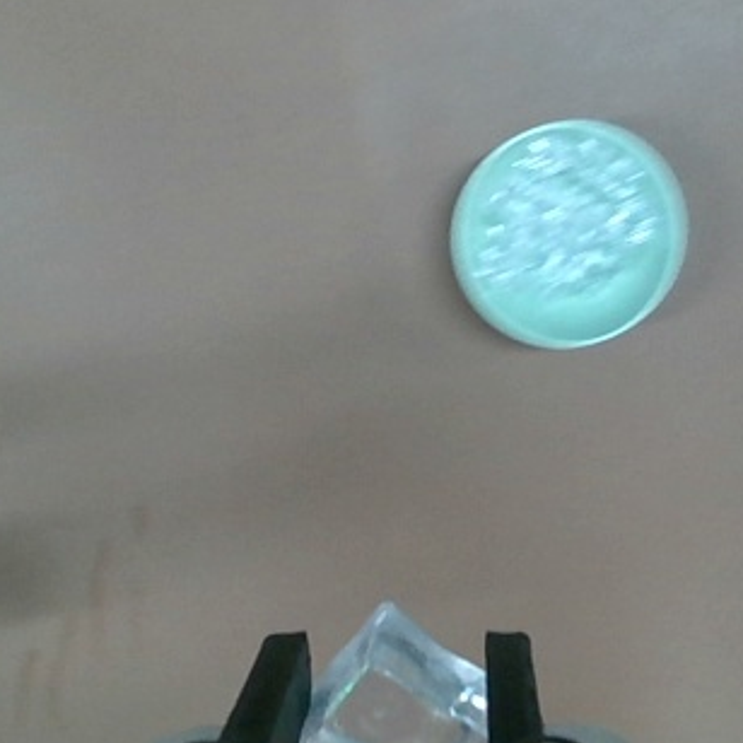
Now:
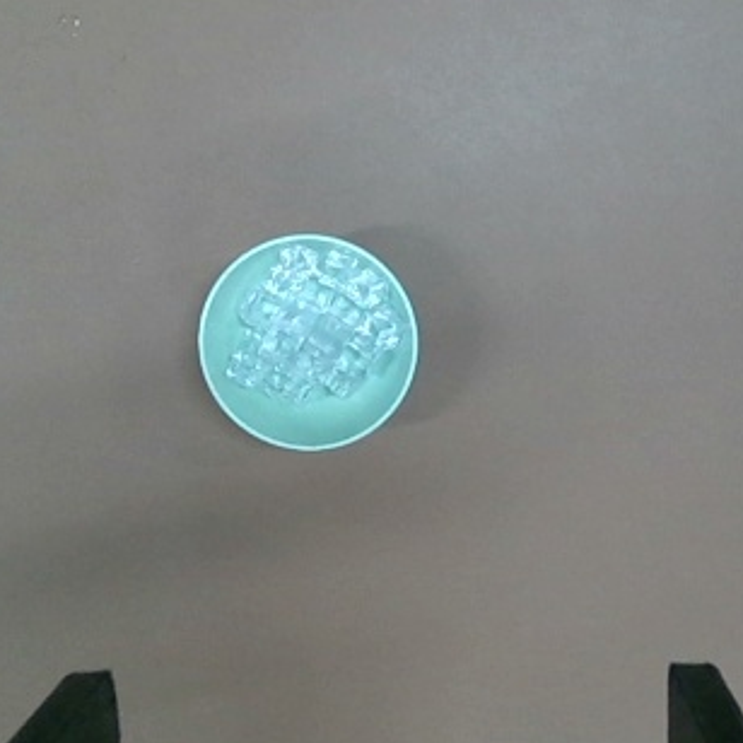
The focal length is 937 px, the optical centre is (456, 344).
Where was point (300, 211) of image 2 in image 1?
[546, 102]
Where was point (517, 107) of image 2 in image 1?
out of view
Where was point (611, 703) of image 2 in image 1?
out of view
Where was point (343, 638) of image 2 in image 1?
[586, 541]
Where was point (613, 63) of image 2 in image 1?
out of view
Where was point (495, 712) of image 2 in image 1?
[738, 615]
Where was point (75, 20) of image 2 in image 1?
out of view
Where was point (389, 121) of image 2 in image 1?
[637, 5]
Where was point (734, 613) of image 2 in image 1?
out of view
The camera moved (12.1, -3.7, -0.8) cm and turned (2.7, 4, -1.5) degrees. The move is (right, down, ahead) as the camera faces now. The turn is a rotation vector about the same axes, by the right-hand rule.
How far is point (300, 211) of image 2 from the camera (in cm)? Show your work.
In image 1: (546, 102)
Lens distortion: small
With the camera's turn undone = (546, 102) rotated by (-2.7, -4, 1.5) degrees = (485, 151)
Disparity in x = 485 - 300 = 185 px
Pixels from centre = 485 - 456 = 29 px
Depth = (focal length × move right - pixels from centre × move ahead) / disparity = (937 × 12.1 - 29 × (-0.8)) / 185 = (11337.7 - (-23.2)) / 185 = 11360.9 / 185 = 61.4 cm
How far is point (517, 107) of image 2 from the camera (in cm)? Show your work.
In image 1: out of view, so can't triangulate
Depth ≈ 60.7 cm
